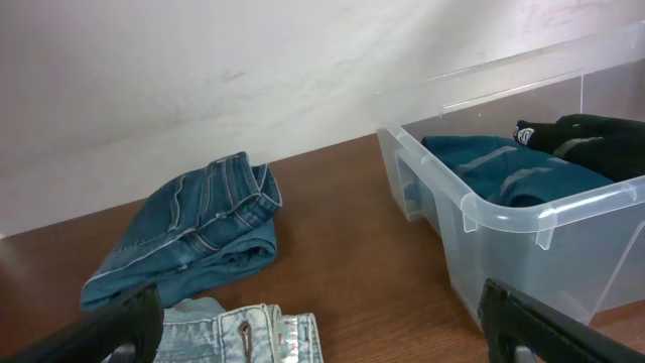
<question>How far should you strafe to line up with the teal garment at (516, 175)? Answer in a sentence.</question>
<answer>The off-center distance of the teal garment at (516, 175) from the gripper centerline is 166 mm right.</answer>
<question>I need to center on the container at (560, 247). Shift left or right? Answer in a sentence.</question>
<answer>To center on the container at (560, 247), the arm must translate right.</answer>
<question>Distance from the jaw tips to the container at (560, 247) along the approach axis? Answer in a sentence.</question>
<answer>The fingertips would draw level with the container at (560, 247) after a forward move of 78 mm.</answer>
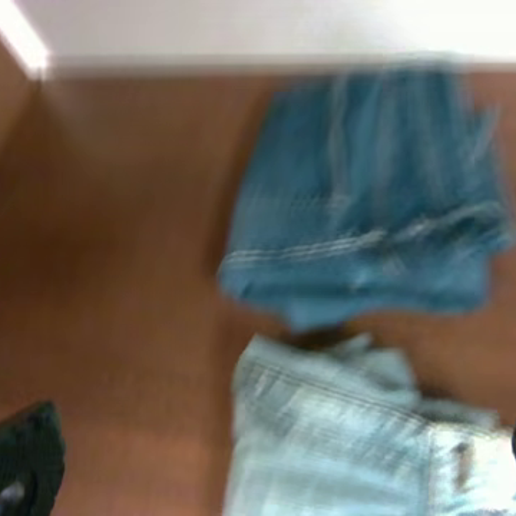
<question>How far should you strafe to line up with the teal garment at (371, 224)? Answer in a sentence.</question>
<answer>The off-center distance of the teal garment at (371, 224) from the gripper centerline is 63 mm right.</answer>
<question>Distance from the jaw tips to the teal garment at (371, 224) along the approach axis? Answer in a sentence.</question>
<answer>The fingertips would draw level with the teal garment at (371, 224) after a forward move of 274 mm.</answer>
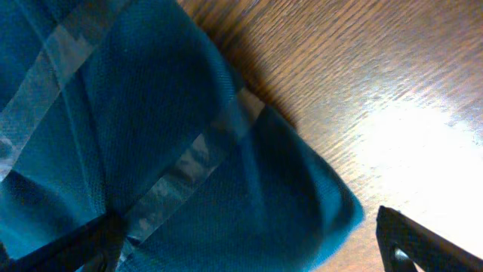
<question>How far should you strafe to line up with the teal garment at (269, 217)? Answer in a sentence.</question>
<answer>The off-center distance of the teal garment at (269, 217) from the gripper centerline is 16 mm right.</answer>
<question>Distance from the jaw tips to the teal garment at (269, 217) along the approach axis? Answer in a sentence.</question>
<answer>The fingertips would draw level with the teal garment at (269, 217) after a forward move of 27 mm.</answer>
